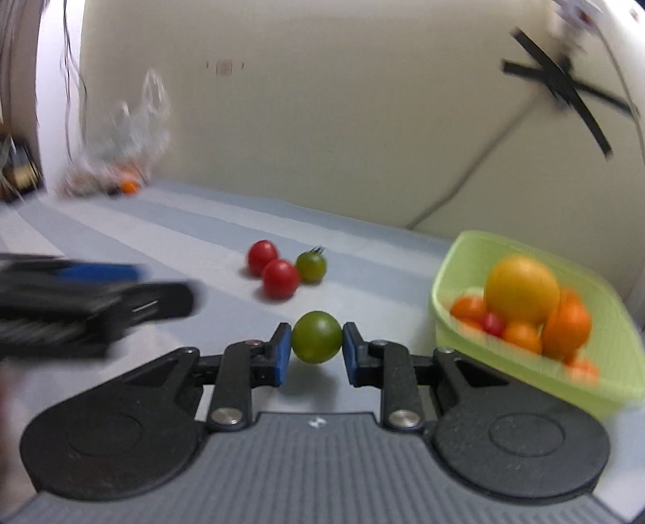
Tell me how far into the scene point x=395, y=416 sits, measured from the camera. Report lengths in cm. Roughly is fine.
6 centimeters
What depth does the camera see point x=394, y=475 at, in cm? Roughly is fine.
4 centimeters
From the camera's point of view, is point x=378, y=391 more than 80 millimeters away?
yes
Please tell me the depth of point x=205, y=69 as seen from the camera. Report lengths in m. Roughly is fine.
0.42 meters
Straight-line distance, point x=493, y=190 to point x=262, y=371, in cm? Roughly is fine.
38 centimeters
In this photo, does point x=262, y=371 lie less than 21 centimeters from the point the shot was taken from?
yes
